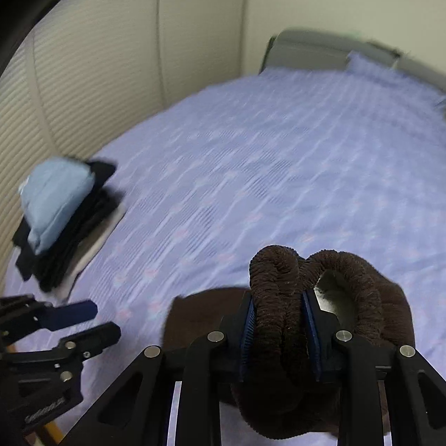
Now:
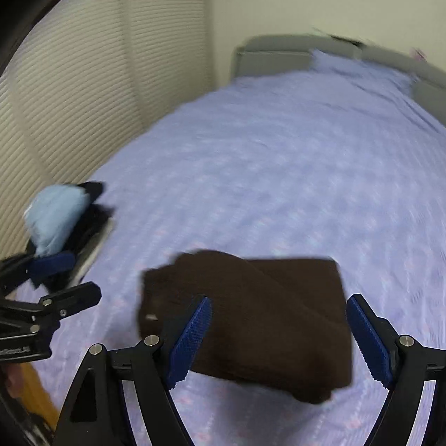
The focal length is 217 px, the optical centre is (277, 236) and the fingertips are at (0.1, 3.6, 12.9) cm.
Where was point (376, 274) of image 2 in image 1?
[416, 311]
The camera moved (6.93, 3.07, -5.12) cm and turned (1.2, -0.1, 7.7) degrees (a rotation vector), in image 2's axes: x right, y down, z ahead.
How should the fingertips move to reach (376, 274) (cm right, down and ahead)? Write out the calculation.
Match in image 1: (416, 311)
Lens distortion: too large to triangulate
Estimated depth ≈ 33.2 cm
Right of the camera ≈ 16.7 cm
Down from the camera ≈ 6.3 cm
Offset = (right, down, depth) − fingertips = (16.7, 6.3, 33.2) − (0.1, 3.6, 12.9) = (16.6, 2.7, 20.3) cm
Would the fingertips close on that exact spot? no
